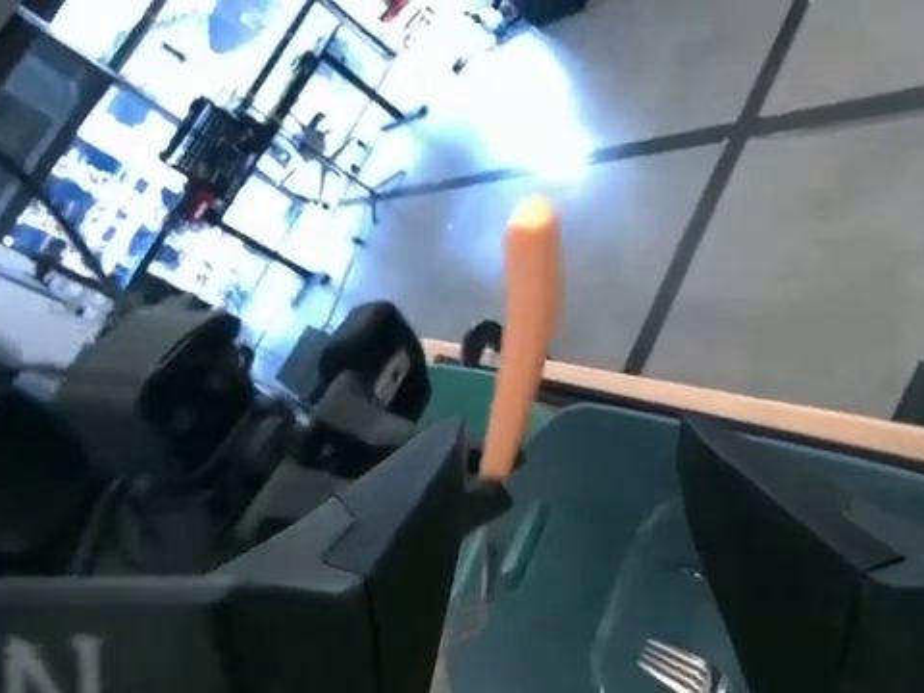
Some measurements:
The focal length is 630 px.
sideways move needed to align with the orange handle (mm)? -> left by 10
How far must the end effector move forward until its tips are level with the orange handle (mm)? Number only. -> 53
